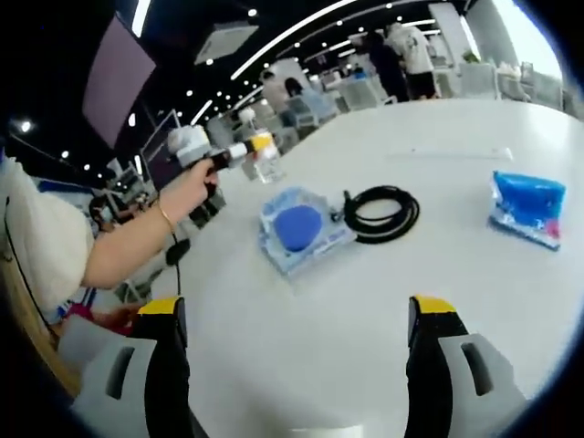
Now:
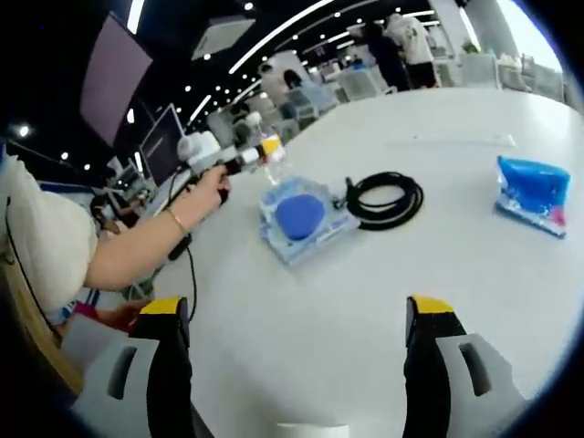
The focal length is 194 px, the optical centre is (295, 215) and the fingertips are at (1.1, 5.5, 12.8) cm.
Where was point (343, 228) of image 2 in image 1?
[340, 241]
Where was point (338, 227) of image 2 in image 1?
[336, 240]
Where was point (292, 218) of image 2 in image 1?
[290, 229]
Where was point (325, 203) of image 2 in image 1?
[323, 214]
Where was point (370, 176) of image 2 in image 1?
[367, 190]
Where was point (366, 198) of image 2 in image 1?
[363, 211]
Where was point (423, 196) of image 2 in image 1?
[419, 210]
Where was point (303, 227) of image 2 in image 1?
[301, 238]
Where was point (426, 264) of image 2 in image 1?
[421, 277]
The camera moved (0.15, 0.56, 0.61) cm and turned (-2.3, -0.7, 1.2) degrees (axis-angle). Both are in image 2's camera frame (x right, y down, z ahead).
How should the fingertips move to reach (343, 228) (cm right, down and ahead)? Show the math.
Same point in image 1: (340, 241)
Lens distortion: small
With the camera's turn undone = (340, 241) rotated by (2.3, 0.7, -1.2) degrees = (343, 232)
Disparity in y = 232 − 228 = 4 px, too small to triangulate
Estimated depth ≈ 22.5 cm
Right of the camera ≈ 5.7 cm
Down from the camera ≈ 1.6 cm
Offset = (right, down, depth) − fingertips = (5.7, 1.6, 22.5) − (1.1, 5.5, 12.8) = (4.6, -3.9, 9.7) cm
Would the fingertips close on that exact spot? no
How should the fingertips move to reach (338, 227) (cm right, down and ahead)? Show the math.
Same point in image 1: (336, 240)
Lens distortion: small
With the camera's turn undone = (336, 240) rotated by (2.3, 0.7, -1.2) degrees = (339, 231)
Disparity in y = 231 − 227 = 4 px, too small to triangulate
Estimated depth ≈ 22.7 cm
Right of the camera ≈ 5.2 cm
Down from the camera ≈ 1.5 cm
Offset = (right, down, depth) − fingertips = (5.2, 1.5, 22.7) − (1.1, 5.5, 12.8) = (4.1, -4.0, 9.9) cm
Would the fingertips close on that exact spot? no
